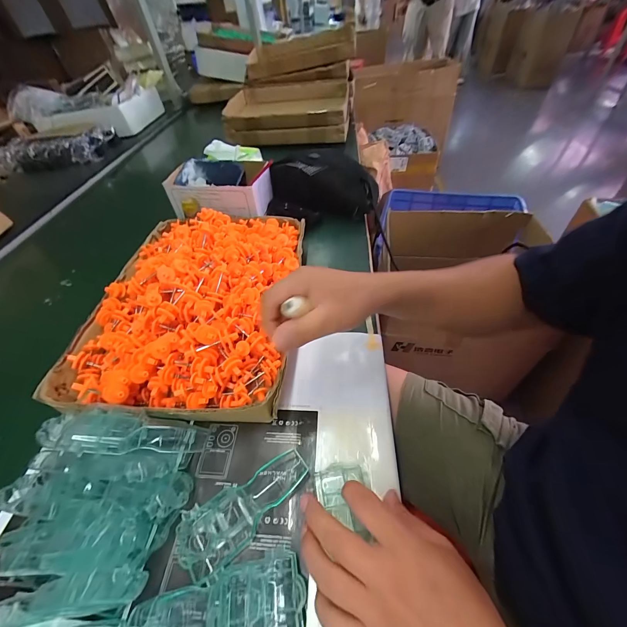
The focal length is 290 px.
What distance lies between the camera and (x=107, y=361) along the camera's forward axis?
34.4 centimetres

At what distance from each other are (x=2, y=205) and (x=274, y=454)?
1.50 m

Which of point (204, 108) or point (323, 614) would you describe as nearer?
point (323, 614)

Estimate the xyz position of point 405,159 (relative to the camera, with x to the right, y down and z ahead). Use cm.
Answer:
(52.2, -87.7, 162.4)

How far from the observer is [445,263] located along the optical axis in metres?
1.06

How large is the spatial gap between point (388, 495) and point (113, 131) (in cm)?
131.3

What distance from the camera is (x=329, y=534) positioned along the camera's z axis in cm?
22.6

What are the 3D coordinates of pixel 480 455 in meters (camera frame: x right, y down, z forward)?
(0.233, 0.198, 0.398)

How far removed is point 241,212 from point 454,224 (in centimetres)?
72.7

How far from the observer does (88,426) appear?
271mm

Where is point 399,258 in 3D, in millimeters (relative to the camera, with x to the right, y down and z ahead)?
(322, -205, 1070)

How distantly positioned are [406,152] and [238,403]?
1788mm

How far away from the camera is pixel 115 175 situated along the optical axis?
1031mm

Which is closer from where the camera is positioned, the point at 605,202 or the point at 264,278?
the point at 264,278

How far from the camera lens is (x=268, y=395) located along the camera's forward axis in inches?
11.97

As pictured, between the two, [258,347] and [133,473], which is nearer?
[133,473]

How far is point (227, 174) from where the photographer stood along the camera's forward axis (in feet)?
2.00

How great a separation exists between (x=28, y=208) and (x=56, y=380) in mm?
1242

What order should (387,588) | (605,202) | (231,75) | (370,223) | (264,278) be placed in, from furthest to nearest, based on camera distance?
(231,75)
(605,202)
(370,223)
(264,278)
(387,588)

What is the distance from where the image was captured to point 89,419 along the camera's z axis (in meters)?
0.27

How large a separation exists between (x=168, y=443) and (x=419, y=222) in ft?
3.04

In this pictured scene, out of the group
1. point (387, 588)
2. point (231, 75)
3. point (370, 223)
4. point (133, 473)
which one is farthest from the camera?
point (231, 75)

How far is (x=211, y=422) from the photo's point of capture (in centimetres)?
33.1
